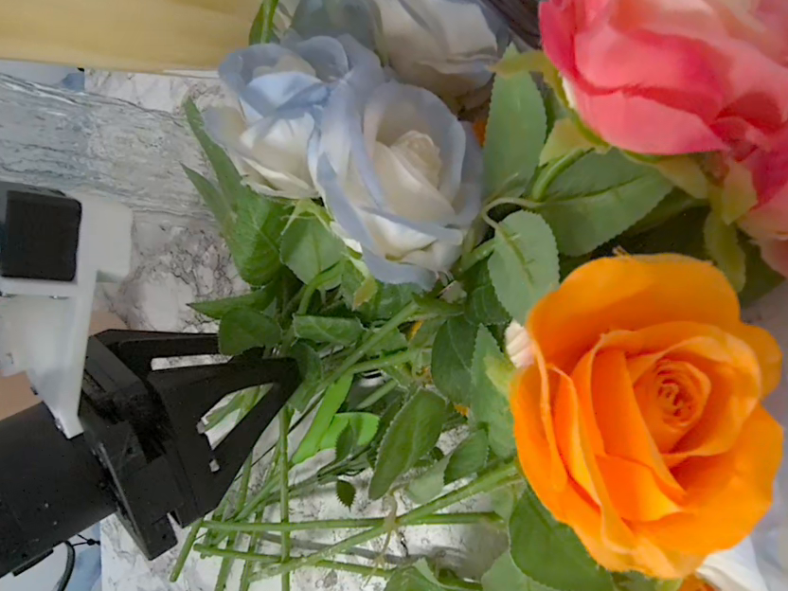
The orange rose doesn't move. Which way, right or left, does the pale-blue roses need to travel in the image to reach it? right
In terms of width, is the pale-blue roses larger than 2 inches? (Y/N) Y
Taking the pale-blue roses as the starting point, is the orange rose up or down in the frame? down
